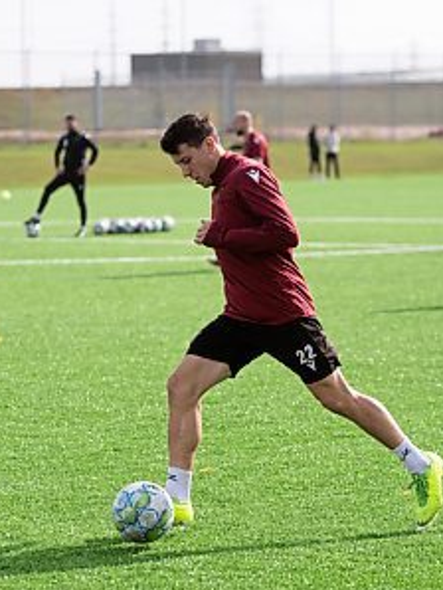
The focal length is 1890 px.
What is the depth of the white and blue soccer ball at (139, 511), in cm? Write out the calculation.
Edge pixels: (111, 511), (173, 511)
True span ≈ 28.0 cm
Span in pixels = 173 - 111 = 62 px
Distance = focal length · true span / span in pixels = 1890 · 28.0 / 62 = 853.5 cm
